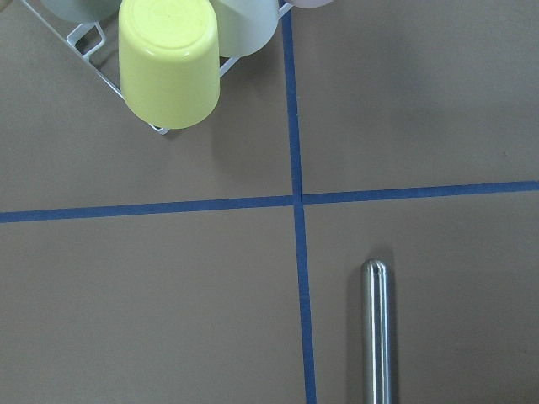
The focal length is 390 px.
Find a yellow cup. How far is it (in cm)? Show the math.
Location: (169, 38)
Edge pixels: (120, 64), (218, 64)
Size in pixels = 218 - 120 = 98 px
Actual size: about 6.3 cm
Depth = focal length * actual size / size in pixels = 390 * 6.3 / 98 = 25.1 cm
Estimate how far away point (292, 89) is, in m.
0.386
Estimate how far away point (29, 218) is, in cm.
37.8
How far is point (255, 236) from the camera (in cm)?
37.7
